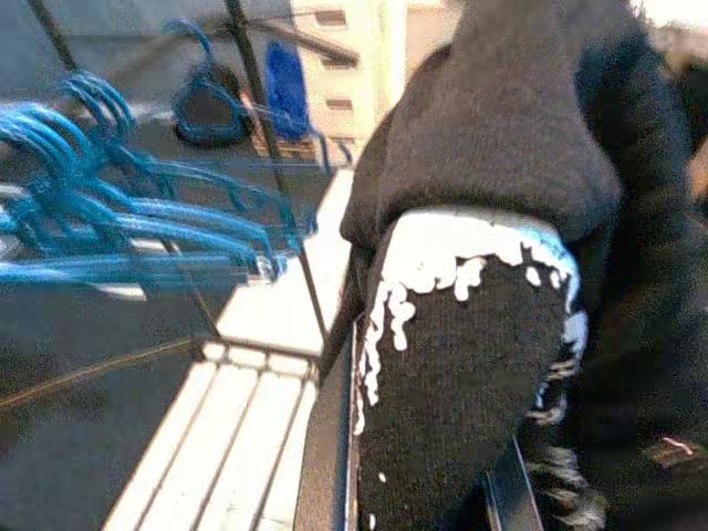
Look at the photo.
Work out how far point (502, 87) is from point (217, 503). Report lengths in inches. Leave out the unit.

39.9

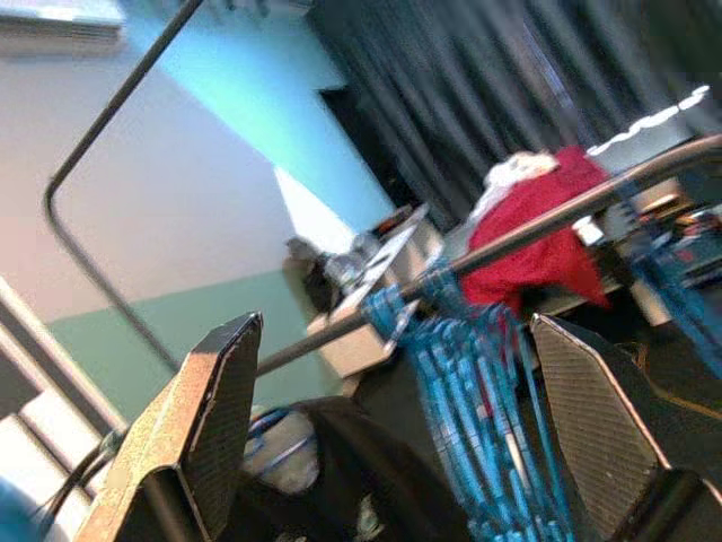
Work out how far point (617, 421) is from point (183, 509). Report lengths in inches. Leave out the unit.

2.8

